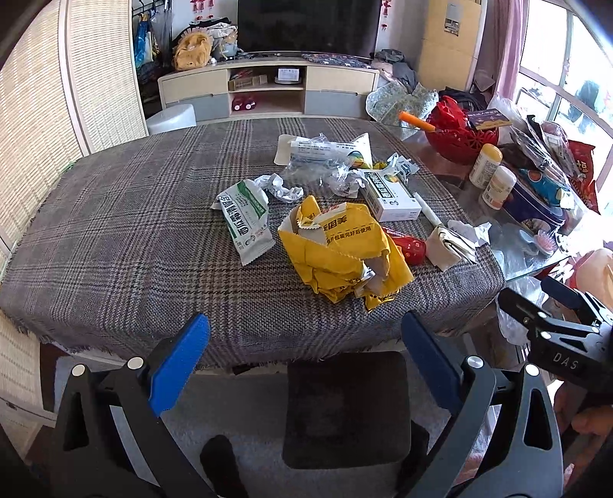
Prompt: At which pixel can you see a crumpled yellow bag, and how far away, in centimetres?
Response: (x=341, y=253), 17.6 cm

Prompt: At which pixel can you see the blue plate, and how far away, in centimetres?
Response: Can't see any blue plate

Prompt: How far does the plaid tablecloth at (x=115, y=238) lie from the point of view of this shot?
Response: 25.9 cm

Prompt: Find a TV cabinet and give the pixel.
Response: (x=268, y=88)

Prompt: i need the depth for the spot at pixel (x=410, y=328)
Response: 10.1 cm

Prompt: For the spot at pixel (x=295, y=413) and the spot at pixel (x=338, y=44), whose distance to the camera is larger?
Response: The spot at pixel (x=338, y=44)

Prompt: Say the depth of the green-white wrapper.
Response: 27.0 cm

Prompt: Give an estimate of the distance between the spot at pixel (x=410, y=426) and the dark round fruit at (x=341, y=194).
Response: Dark round fruit not found

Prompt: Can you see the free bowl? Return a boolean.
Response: False

